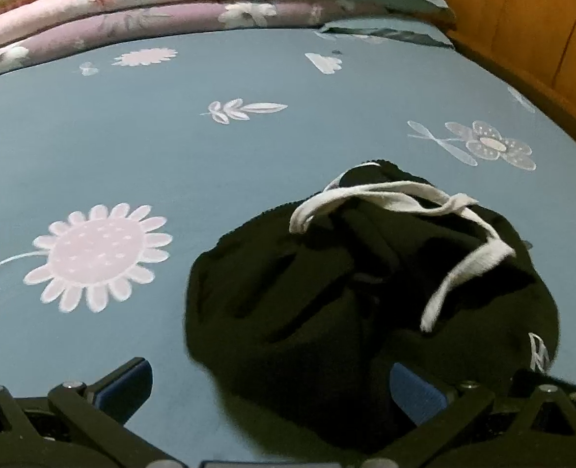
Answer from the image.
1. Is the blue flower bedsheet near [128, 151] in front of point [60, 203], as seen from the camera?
nope
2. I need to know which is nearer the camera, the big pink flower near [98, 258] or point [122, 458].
Point [122, 458], by the look of it.
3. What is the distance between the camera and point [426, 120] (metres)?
That's 0.559 m.
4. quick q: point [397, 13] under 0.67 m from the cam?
nope
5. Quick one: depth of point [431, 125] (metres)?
Looks like 0.546 m.
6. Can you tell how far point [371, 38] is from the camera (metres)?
It's 0.960 m away.
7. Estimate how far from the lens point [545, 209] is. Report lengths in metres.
0.417 m from the camera.
